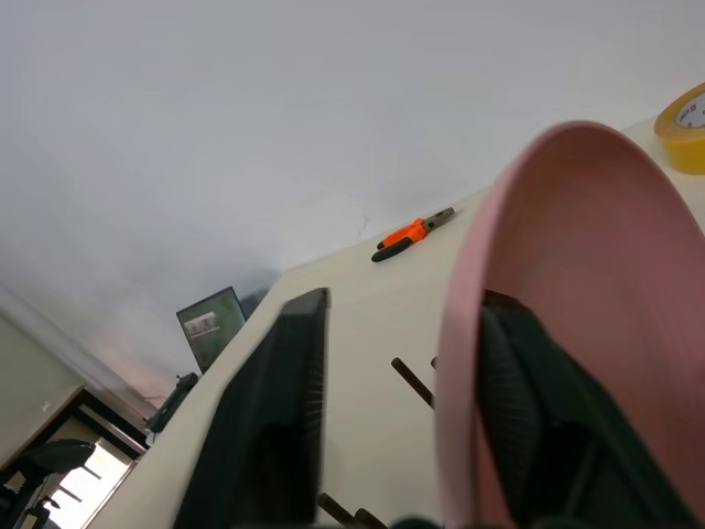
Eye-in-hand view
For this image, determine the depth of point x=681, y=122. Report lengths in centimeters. 39.5 cm.
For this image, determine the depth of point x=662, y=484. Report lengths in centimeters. 5.9 cm.
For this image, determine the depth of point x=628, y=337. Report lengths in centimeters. 17.3 cm.
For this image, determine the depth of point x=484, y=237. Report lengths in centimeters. 9.0 cm.
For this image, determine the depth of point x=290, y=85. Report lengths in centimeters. 65.6 cm.
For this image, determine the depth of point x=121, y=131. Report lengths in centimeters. 87.3 cm.
